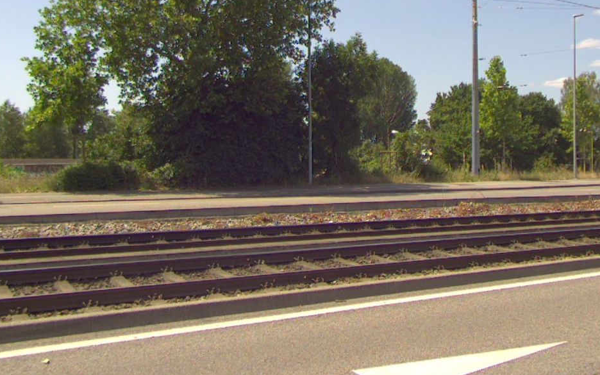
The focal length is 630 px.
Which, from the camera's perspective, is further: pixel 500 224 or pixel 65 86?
pixel 65 86

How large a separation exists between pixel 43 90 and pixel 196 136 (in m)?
6.75

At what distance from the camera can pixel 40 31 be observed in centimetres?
2481

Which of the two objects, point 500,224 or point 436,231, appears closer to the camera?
point 436,231

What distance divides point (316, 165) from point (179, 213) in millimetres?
20134

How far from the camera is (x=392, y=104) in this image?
3567cm

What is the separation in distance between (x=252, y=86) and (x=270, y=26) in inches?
106

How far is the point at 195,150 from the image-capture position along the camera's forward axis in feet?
92.2

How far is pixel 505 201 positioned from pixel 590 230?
482 cm

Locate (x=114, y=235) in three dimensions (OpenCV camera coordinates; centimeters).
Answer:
(-322, 79, 1095)

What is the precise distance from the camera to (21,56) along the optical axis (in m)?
24.6

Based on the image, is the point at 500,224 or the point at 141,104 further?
the point at 141,104

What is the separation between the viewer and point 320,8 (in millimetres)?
28443

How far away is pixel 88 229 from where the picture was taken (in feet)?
37.2

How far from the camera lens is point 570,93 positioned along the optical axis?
172ft

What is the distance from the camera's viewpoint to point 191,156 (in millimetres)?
28281

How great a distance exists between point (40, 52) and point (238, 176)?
32.7 feet

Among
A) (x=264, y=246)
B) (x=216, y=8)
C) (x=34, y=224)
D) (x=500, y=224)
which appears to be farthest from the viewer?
(x=216, y=8)

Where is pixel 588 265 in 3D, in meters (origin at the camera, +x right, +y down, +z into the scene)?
(3.53, 0.92, 7.95)

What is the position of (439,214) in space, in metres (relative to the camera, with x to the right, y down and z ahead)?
(3.30, 0.61, 15.18)

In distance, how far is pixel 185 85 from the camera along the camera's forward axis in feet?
98.2

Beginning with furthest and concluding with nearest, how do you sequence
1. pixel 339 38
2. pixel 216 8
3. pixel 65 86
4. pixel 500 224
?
1. pixel 339 38
2. pixel 216 8
3. pixel 65 86
4. pixel 500 224

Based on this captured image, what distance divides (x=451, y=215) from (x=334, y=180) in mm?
15727
